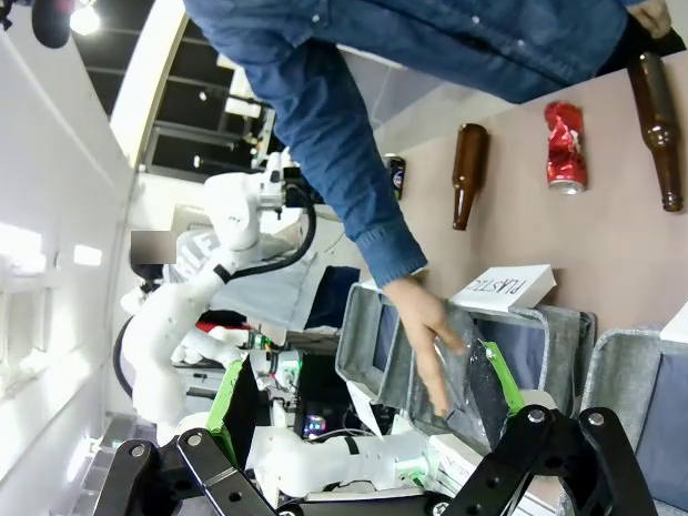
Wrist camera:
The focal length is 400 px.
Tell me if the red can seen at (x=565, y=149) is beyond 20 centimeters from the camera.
Yes.
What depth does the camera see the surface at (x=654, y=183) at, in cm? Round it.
35 centimeters.
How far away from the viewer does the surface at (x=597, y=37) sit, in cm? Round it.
42 centimeters.
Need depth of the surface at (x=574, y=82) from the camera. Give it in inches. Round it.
20 inches.
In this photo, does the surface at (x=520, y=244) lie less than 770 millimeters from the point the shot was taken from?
Yes.
